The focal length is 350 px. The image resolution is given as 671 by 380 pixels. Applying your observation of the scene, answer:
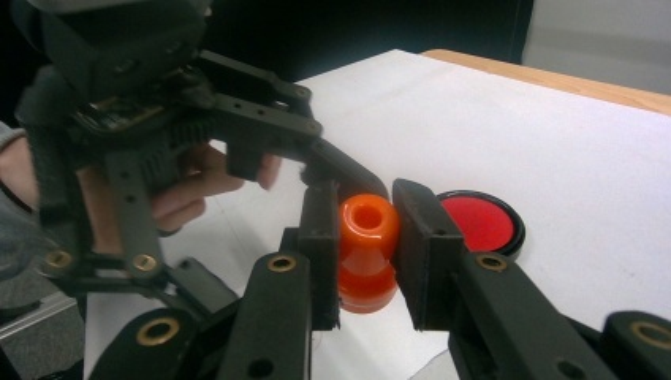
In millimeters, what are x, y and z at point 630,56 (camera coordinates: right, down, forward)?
(1131, -510, 1307)

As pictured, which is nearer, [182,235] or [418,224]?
[418,224]

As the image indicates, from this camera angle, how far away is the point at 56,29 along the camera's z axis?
3.71 inches

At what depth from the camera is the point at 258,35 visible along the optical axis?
2.057ft

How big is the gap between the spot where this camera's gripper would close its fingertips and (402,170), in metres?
0.207

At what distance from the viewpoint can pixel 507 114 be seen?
36.8cm

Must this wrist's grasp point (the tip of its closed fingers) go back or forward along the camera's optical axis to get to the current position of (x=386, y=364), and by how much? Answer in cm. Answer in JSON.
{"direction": "forward", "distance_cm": 6.2}

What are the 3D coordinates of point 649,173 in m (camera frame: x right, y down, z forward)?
(0.241, -0.012, 0.262)

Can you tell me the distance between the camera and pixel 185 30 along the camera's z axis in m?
0.110

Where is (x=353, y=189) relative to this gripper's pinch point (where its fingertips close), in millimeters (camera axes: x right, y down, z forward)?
(0, -7, 40)

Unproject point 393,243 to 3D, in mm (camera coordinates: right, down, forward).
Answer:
(14, 13, 84)

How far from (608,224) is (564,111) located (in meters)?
0.175

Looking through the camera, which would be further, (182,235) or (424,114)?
(424,114)

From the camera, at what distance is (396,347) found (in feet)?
0.595

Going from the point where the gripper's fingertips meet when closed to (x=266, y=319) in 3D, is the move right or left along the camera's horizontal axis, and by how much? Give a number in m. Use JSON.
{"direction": "left", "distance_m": 0.019}

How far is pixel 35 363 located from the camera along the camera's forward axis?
0.933 m

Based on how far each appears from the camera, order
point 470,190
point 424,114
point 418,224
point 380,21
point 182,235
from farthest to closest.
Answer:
point 380,21
point 424,114
point 182,235
point 470,190
point 418,224

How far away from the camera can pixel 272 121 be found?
0.146 m

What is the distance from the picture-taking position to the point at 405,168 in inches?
12.35

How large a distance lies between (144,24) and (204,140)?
0.174 feet

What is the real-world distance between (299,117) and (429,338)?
0.435 ft

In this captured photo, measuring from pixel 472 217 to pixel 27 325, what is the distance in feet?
4.468

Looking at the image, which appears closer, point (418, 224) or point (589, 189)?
point (418, 224)

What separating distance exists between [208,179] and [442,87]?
0.362 meters

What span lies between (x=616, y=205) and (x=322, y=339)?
0.223 metres

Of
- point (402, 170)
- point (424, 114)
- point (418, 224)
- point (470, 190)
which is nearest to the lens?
point (418, 224)

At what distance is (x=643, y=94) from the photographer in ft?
1.327
